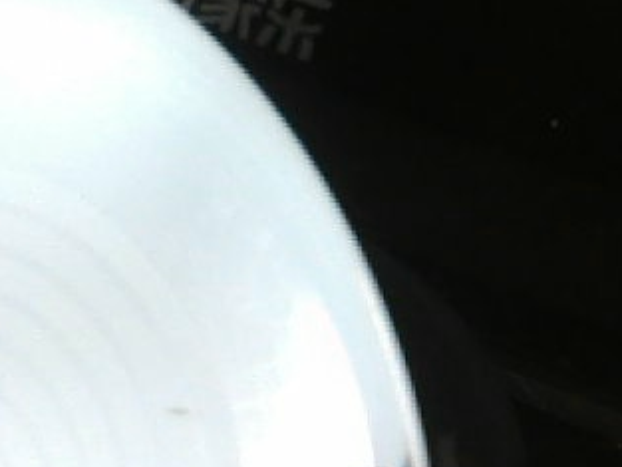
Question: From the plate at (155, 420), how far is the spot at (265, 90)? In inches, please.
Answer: Looks like 3.9 in.

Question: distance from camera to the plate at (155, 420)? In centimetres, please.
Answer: Looks like 14.3 cm.

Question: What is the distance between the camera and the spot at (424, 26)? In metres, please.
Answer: I'd estimate 0.214 m.

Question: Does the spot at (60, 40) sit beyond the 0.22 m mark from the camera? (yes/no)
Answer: No

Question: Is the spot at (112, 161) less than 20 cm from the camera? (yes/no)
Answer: Yes

